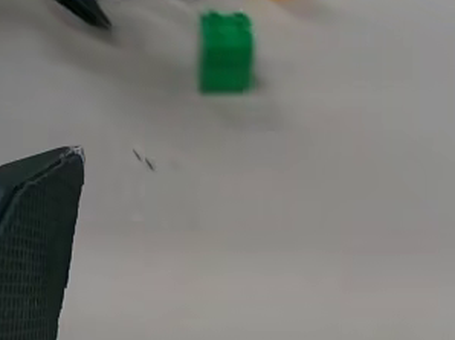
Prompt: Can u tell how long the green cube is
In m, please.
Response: I'd say 0.045 m.

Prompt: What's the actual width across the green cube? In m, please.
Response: About 0.030 m across.

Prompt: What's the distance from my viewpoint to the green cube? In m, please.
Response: It's about 0.341 m away.

